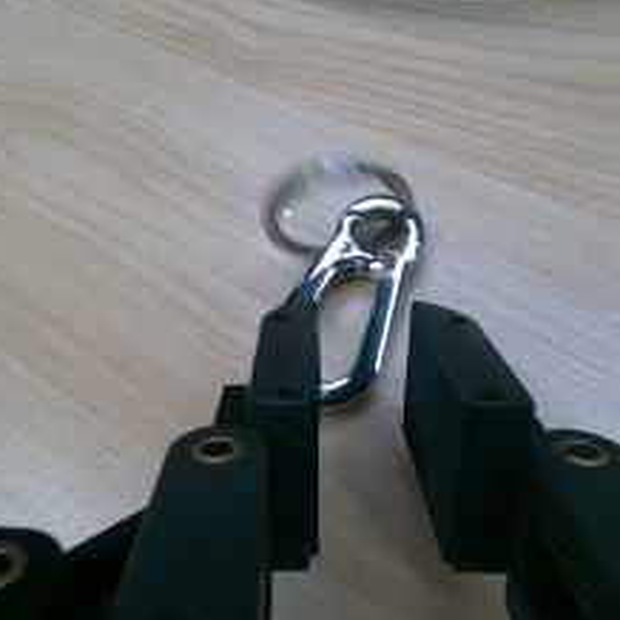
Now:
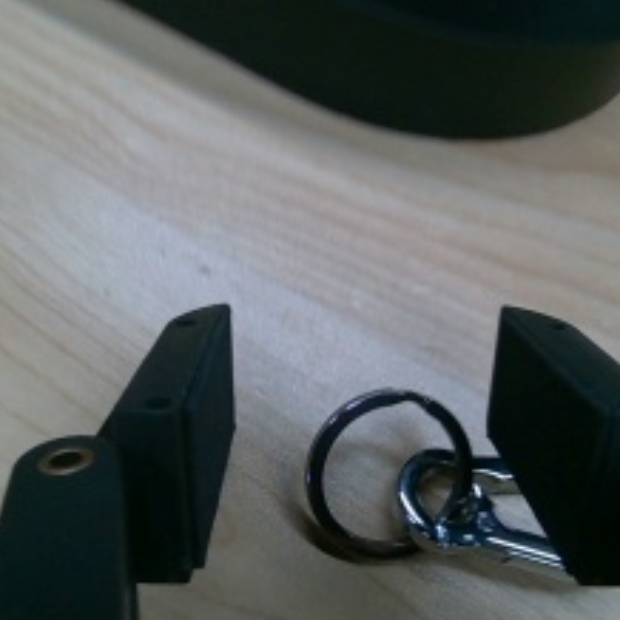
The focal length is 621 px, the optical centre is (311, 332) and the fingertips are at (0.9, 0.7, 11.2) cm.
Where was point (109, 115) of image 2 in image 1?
[225, 22]
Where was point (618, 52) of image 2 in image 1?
out of view
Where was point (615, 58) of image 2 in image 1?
out of view
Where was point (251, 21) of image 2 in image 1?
out of view
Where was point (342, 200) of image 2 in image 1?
[414, 56]
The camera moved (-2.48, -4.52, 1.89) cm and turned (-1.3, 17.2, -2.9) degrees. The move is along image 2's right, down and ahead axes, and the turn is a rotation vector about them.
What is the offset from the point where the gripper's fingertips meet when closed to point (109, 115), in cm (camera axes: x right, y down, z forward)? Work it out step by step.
In image 1: (225, 22)
Lens distortion: small
With the camera's turn undone = (225, 22) rotated by (1.3, -17.2, 2.9) degrees = (37, -34)
Shift in y = -34 - 115 = -149 px
Pixels from centre = -34 - 332 = -366 px
Depth = (focal length × move down - pixels from centre × move ahead) / shift = (621 × (-4.52) - (-366) × 1.89) / (-149) = (-2806.92 - (-691.74)) / (-149) = -2115.18 / (-149) = 14.2 cm
Right of the camera = (x - centre x) × depth / focal length = (109 - 311) × 14.2 / 621 = -4.6 cm
Down from the camera = (y - centre y) × depth / focal length = (115 - 332) × 14.2 / 621 = -5.0 cm
From the fingertips = (right, down, depth) - fingertips = (-4.6, -5.0, 14.2) - (0.9, 0.7, 11.2) = (-5.5, -5.7, 3.0) cm
Between the fingers? no
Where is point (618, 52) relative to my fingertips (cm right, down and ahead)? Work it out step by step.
In image 1: out of view, so can't triangulate
Depth by eye ≈ 13.8 cm
Right of the camera = (x - centre x) × depth / focal length = (618 - 311) × 13.8 / 621 = 6.8 cm
Down from the camera = (y - centre y) × depth / focal length = (52 - 332) × 13.8 / 621 = -6.2 cm
From the fingertips = (right, down, depth) - fingertips = (6.8, -6.2, 13.8) - (0.9, 0.7, 11.2) = (5.9, -6.9, 2.6) cm
Between the fingers? no
